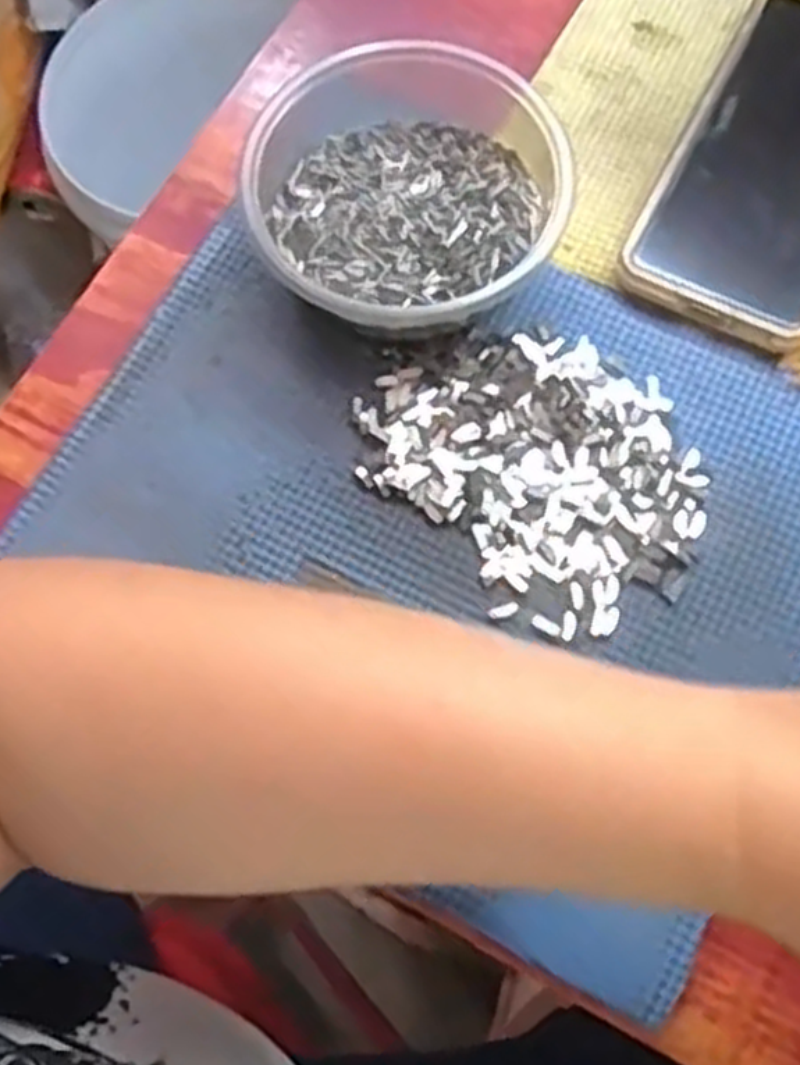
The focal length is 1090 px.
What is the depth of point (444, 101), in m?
0.368
